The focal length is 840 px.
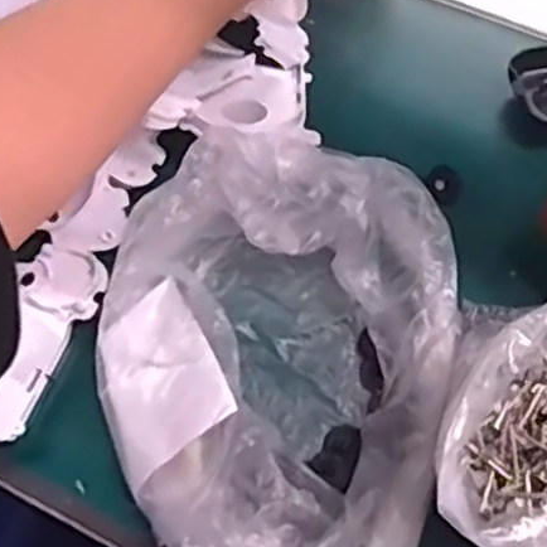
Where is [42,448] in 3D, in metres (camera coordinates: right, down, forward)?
(-0.106, 0.079, 0.422)

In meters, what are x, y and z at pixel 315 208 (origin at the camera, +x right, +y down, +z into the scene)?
(0.020, -0.031, 0.393)

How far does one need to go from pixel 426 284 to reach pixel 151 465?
5.68 inches

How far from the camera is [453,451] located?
0.307 metres

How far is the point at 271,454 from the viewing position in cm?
38.0

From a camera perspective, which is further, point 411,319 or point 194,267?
point 194,267

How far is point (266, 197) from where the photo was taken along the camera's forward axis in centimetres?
38.7

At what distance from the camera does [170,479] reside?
1.251 feet

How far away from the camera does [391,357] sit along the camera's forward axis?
0.391 m

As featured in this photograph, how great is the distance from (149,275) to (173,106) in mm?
86

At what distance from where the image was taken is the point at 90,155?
1.159 ft

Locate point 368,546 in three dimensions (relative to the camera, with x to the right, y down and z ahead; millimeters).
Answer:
(40, 110, 356)

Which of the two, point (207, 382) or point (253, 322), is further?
point (253, 322)

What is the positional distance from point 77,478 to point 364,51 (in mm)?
306

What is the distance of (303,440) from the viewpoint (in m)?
0.407

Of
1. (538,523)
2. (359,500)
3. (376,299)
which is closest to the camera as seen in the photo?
(538,523)

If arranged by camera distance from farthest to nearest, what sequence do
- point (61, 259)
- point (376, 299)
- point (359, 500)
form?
point (61, 259), point (376, 299), point (359, 500)

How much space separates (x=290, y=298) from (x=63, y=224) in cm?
12.2

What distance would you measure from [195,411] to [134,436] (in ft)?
0.103

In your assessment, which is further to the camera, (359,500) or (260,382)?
(260,382)

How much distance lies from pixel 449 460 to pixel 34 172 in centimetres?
18.7

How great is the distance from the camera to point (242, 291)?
440 millimetres

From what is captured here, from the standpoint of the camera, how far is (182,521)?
373mm
